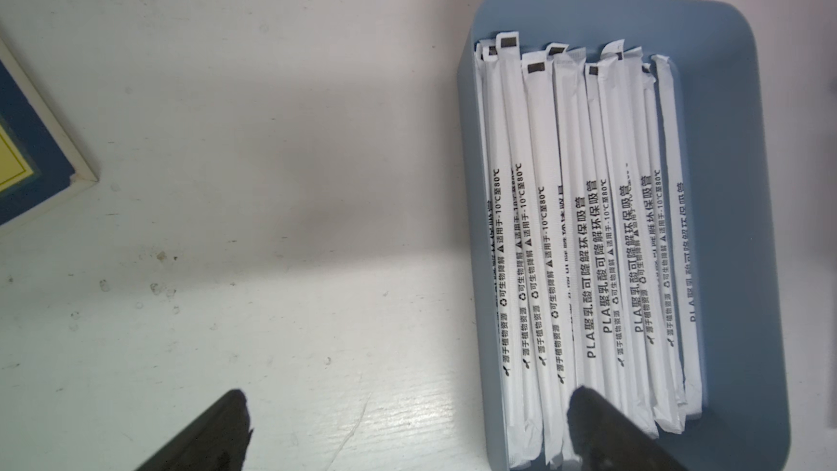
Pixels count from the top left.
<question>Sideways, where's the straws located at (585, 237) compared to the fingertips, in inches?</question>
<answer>4.2 inches right</answer>
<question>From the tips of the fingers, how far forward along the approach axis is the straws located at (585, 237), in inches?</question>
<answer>~4.7 inches</answer>
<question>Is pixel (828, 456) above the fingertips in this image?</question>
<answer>no</answer>
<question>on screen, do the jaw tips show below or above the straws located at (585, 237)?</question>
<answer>below</answer>
